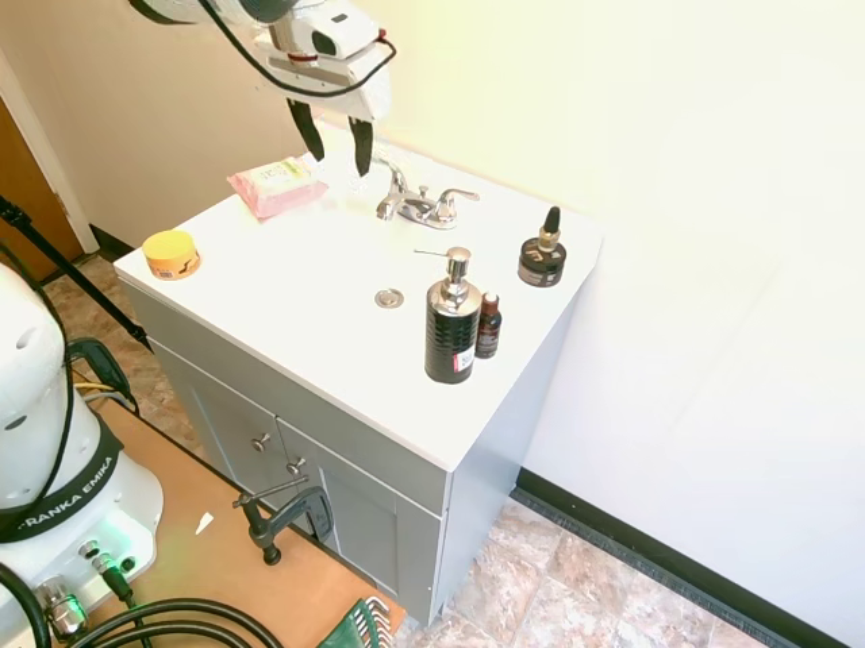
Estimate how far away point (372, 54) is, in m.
0.601
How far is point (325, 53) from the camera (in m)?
0.588
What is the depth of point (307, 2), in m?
0.567
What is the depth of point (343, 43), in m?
0.569
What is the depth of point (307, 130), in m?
0.735
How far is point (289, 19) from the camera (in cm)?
57.6
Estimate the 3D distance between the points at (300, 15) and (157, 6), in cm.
13.9
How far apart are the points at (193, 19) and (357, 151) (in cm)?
23.4
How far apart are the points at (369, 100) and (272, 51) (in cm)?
15.5
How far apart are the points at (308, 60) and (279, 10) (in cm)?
11.4
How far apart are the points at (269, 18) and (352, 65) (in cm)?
10.4
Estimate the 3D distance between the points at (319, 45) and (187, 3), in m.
0.135
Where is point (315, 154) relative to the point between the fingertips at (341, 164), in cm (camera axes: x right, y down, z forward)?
-3.8, -1.5, 0.6
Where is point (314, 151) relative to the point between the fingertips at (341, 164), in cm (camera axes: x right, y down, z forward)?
-3.9, -1.8, 0.1
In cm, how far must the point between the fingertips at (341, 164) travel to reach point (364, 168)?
5.1
